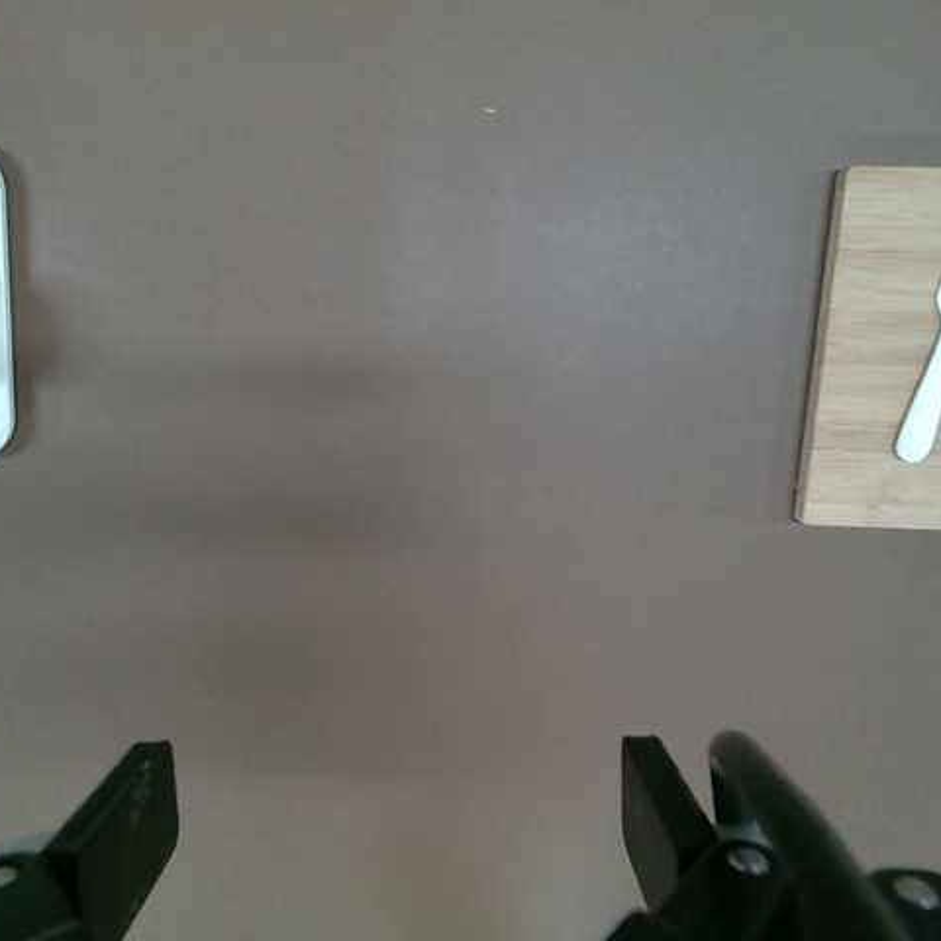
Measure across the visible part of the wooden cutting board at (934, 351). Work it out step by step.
Real size ≈ 23.9 cm
Edges: (933, 529), (937, 170)
Size in the image = √((937 − 933)² + (529 − 170)²) = 359 px
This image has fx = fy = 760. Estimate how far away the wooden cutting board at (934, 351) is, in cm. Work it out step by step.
Distance = focal length × real size / size in the image = 760 × 23.9 / 359 = 50.6 cm
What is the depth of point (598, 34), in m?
0.481
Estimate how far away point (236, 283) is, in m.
0.523
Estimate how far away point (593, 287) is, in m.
0.515
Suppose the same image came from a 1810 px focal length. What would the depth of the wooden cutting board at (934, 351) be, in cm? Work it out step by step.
Distance = focal length × real size / size in the image = 1810 × 23.9 / 359 = 120.5 cm
